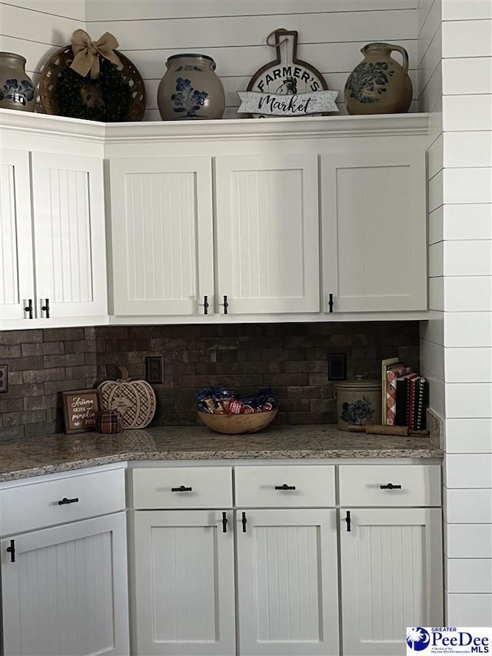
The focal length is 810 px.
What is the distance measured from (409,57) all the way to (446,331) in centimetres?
131

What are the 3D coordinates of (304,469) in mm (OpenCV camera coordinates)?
(215, 518, 2957)

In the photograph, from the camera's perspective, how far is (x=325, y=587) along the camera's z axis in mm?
2963

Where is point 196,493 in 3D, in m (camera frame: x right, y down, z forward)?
(-0.18, 0.61, 2.98)

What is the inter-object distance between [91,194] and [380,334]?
1.35 m

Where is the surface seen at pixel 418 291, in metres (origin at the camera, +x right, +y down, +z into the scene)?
(0.67, -0.14, 3.15)

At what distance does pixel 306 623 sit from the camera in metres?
2.98

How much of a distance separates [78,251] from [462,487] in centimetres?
169

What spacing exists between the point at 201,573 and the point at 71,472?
0.61 meters

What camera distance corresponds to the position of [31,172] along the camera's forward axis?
3047mm

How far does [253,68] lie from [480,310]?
149 centimetres

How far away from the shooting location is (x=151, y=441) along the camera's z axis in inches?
125

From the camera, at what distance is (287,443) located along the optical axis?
3.09 metres

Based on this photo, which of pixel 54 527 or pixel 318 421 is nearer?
pixel 54 527

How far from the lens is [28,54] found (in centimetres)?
338

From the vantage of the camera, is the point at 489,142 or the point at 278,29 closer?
the point at 489,142

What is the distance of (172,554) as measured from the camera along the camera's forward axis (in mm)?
2990

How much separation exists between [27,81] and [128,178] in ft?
1.72

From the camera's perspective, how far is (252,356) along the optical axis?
3559 millimetres

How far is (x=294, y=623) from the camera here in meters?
2.99
